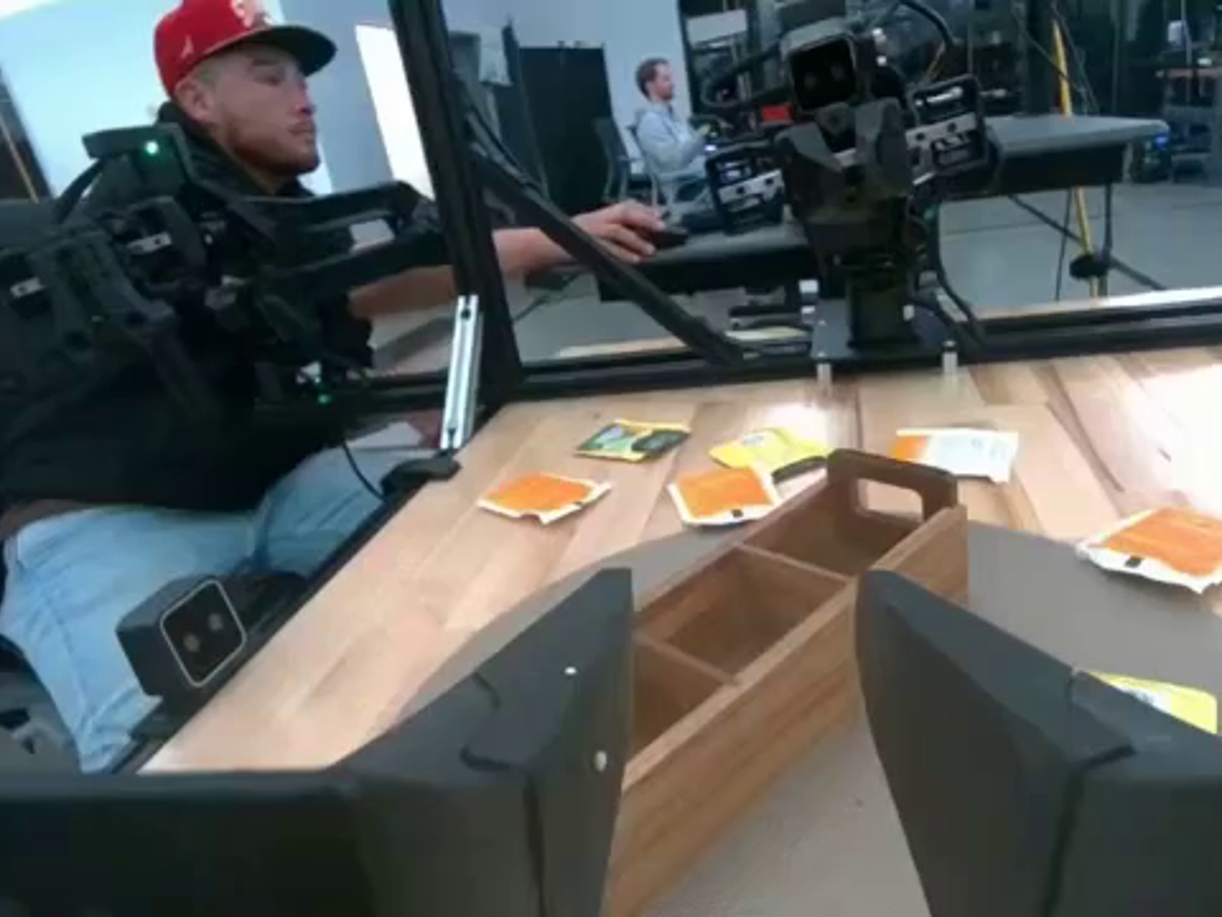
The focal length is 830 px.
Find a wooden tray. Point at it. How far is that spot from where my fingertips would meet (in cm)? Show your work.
Where the fingertips would meet: at (755, 604), depth ≈ 10.9 cm
Wooden tray: at (765, 661), depth ≈ 30.0 cm
Forward = object depth − fingertip depth = 30.0 − 10.9 = 19.1 cm
Right of the fingertips ≈ 2.2 cm
Down from the fingertips ≈ 5.3 cm
Straight-line distance = √(forward² + right² + down²) = √(19.1² + 2.2² + 5.3²) = 19.9 cm
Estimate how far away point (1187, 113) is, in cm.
485.8
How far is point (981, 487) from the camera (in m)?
0.507
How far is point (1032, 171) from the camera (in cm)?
107.4
